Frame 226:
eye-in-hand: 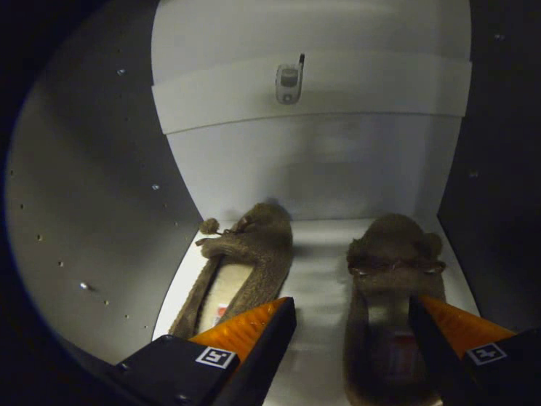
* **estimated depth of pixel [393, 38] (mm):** 127
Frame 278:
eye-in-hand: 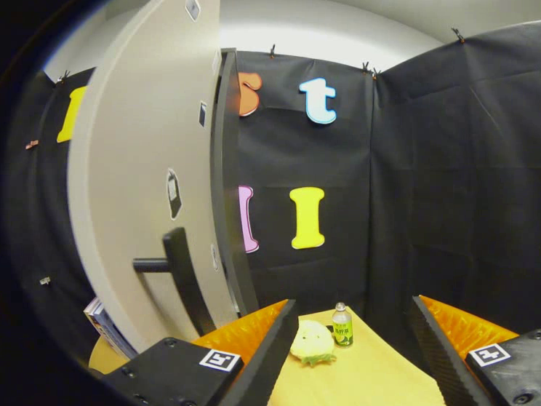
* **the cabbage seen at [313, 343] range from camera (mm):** 586
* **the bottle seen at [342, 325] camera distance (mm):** 604
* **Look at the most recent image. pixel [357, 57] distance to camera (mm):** 1009
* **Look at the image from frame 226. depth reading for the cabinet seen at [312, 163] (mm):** 235
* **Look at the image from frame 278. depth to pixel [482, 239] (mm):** 517
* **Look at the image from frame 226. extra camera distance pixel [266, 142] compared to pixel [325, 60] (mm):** 71
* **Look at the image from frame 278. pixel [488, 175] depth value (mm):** 487
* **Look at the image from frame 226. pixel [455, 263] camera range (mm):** 182
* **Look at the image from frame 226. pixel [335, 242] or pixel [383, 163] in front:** pixel [383, 163]
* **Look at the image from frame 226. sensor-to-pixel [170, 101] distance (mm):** 214
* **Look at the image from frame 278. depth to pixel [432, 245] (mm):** 738
